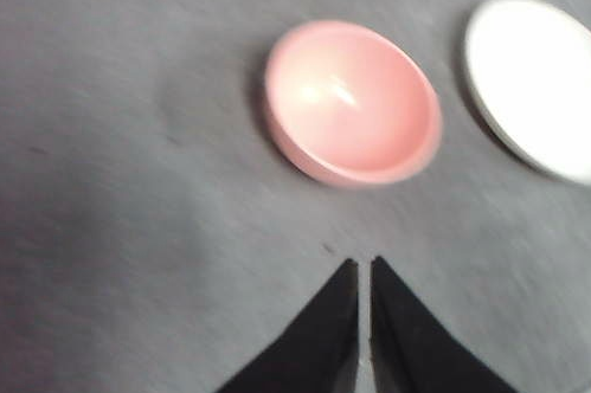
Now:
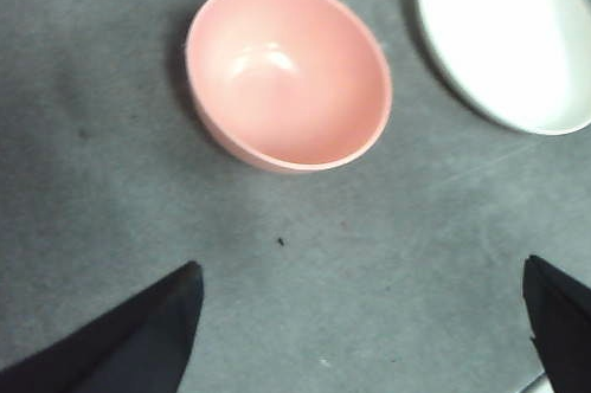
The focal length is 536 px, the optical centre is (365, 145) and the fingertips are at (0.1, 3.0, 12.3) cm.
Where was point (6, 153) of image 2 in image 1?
[108, 150]
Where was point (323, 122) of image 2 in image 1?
[377, 148]
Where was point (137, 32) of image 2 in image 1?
[226, 65]
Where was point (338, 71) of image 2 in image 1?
[394, 107]
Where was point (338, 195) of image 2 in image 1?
[382, 214]
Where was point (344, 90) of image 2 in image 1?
[398, 123]
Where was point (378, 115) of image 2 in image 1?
[427, 144]
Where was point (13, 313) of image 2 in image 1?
[100, 282]
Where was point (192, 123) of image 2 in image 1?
[263, 141]
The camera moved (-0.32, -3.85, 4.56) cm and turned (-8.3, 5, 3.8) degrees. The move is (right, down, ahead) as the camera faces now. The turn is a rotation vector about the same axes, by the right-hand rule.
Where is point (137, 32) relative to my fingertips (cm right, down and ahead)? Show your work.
Match in image 1: (226, 65)
Lens distortion: small
Without the rotation = (226, 65) rotated by (8.3, -5, -3.8) degrees = (161, -8)
Parallax in y = -8 − 32 = -40 px
Pixels from centre = -8 − 145 = -153 px
Depth = (focal length × move down − pixels from centre × move ahead) ÷ parallax = (536 × (-3.85) − (-153) × 4.56) ÷ (-40) = (-2063.6 − (-697.68)) ÷ (-40) = -1365.92 ÷ (-40) = 34.1 cm
Right of the camera ≈ -14.3 cm
Down from the camera ≈ -7.1 cm
Offset = (right, down, depth) − fingertips = (-14.3, -7.1, 34.1) − (0.1, 3.0, 12.3) = (-14.4, -10.1, 21.8) cm
Between the fingers? no
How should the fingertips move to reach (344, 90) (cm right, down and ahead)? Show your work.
Match in image 1: (398, 123)
Lens distortion: small
Without the rotation = (398, 123) rotated by (8.3, -5, -3.8) degrees = (347, 44)
Parallax in y = 44 − 90 = -46 px
Pixels from centre = 44 − 145 = -101 px
Depth = (focal length × move down − pixels from centre × move ahead) ÷ parallax = (536 × (-3.85) − (-101) × 4.56) ÷ (-46) = (-2063.6 − (-460.56)) ÷ (-46) = -1603.04 ÷ (-46) = 34.8 cm
Right of the camera = (x − centre x) × depth ÷ focal length = (344 − 365) × 34.8 ÷ 536 = -1.4 cm
Down from the camera = (y − centre y) × depth ÷ focal length = (90 − 145) × 34.8 ÷ 536 = -3.6 cm
Offset = (right, down, depth) − fingertips = (-1.4, -3.6, 34.8) − (0.1, 3.0, 12.3) = (-1.5, -6.6, 22.5) cm
Between the fingers? no
